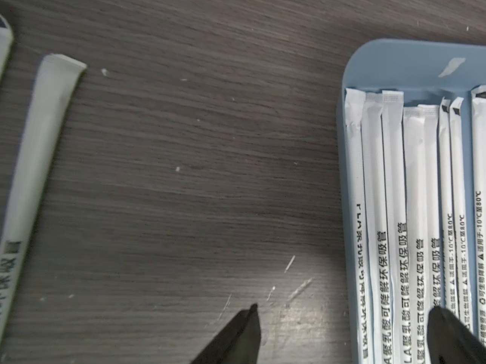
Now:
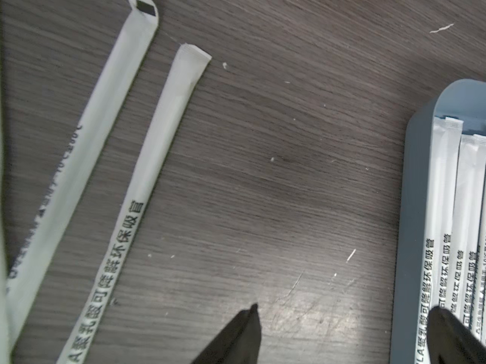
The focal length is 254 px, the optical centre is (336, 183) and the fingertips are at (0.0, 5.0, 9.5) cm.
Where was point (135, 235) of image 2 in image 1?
[20, 279]
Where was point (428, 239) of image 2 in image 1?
[379, 231]
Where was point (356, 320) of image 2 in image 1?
[307, 335]
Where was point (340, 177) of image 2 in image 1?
[264, 177]
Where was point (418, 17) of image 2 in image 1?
out of view
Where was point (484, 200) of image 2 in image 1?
[441, 177]
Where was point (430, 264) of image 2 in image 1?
[384, 260]
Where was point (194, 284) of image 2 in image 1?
[102, 324]
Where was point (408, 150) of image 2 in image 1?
[339, 135]
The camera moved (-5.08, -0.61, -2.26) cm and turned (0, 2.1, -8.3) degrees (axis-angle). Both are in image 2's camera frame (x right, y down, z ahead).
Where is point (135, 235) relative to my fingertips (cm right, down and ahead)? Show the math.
In image 1: (20, 279)
Lens distortion: small
Corrected for the turn = (20, 279) rotated by (0, -2.1, 8.3) degrees = (-16, 234)
Parallax in x = -16 − 135 = -151 px
Pixels from centre = -16 − 336 = -352 px
Depth = (focal length × move right − pixels from centre × move ahead) / parallax = (254 × (-5.08) − (-352) × (-2.26)) / (-151) = (-1290.32 − 795.52) / (-151) = -2085.84 / (-151) = 13.8 cm
Right of the camera = (x − centre x) × depth / focal length = (135 − 336) × 13.8 / 254 = -10.9 cm
Down from the camera = (y − centre y) × depth / focal length = (235 − 183) × 13.8 / 254 = 2.8 cm
From the fingertips = (right, down, depth) − fingertips = (-10.9, 2.8, 13.8) − (0.0, 5.0, 9.5) = (-10.9, -2.2, 4.3) cm
Would the fingertips close on that exact spot? no
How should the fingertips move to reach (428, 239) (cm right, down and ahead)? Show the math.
In image 1: (379, 231)
Lens distortion: small
Corrected for the turn = (379, 231) rotated by (0, -2.1, 8.3) degrees = (362, 236)
Parallax in x = 362 − 428 = -66 px
Pixels from centre = 362 − 336 = 26 px
Depth = (focal length × move right − pixels from centre × move ahead) / parallax = (254 × (-5.08) − 26 × (-2.26)) / (-66) = (-1290.32 − (-58.76)) / (-66) = -1231.56 / (-66) = 18.7 cm
Right of the camera ≈ 6.7 cm
Down from the camera ≈ 3.8 cm
From the fingertips = (right, down, depth) − fingertips = (6.7, 3.8, 18.7) − (0.0, 5.0, 9.5) = (6.7, -1.2, 9.2) cm
Would the fingertips close on that exact spot? no
